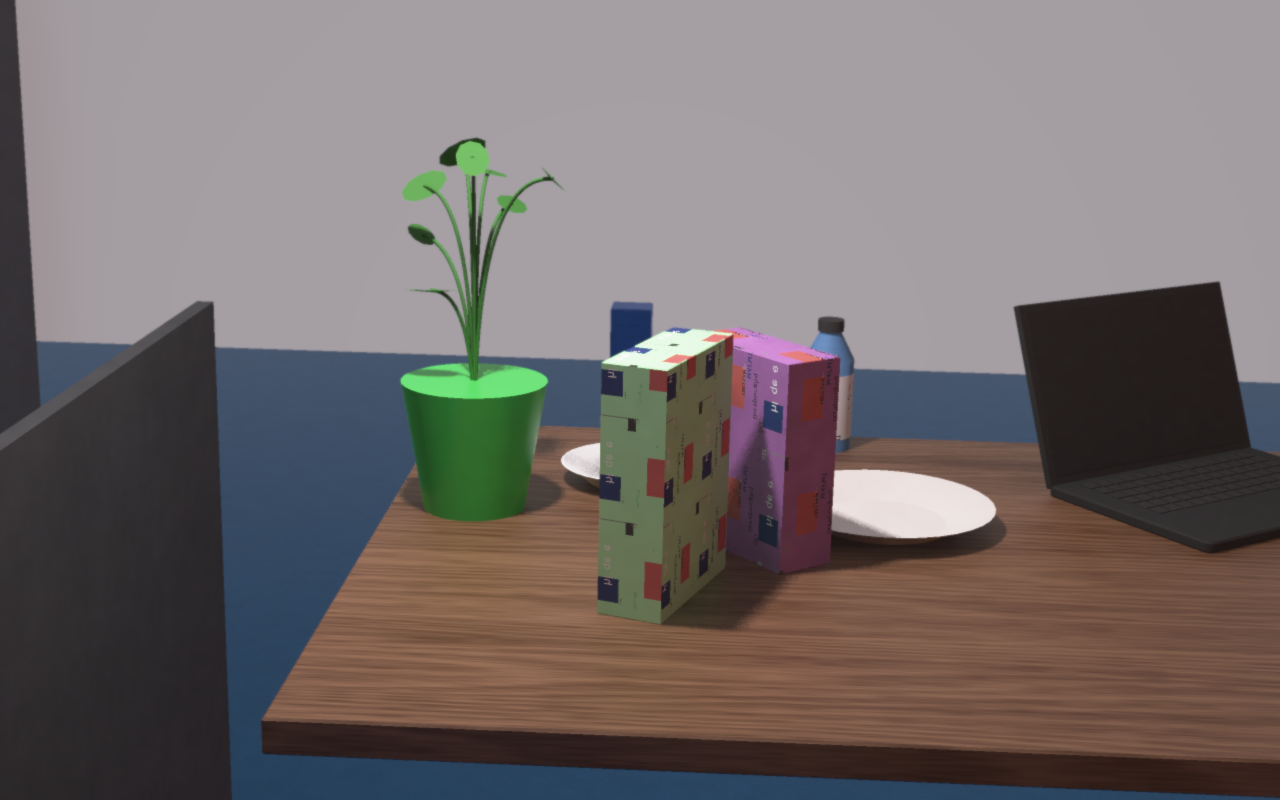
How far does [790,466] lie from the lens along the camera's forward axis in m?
1.628

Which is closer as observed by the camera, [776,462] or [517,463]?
[776,462]

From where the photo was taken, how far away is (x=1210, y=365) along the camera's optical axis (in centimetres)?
205.4

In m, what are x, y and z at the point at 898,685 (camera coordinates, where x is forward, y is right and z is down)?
(1.411, 0.204, 0.225)

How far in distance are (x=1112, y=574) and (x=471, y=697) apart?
25.61 inches

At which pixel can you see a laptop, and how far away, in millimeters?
(1148, 415), 1992 millimeters

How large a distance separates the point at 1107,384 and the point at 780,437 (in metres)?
0.519

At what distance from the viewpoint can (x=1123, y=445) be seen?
1.966 metres

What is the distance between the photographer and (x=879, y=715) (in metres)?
1.355

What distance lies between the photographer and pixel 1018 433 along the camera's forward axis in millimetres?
5718

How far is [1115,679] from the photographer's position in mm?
1432

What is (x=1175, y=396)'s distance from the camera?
79.45 inches

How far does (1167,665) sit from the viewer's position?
4.800 feet

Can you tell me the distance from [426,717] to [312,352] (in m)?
5.375

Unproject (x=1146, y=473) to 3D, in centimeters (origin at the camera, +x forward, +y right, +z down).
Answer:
(195.4, 55.4, 8.0)

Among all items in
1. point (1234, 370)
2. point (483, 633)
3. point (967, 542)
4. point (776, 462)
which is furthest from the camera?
point (1234, 370)

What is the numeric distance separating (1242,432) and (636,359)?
902 millimetres

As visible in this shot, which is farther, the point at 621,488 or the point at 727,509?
the point at 727,509
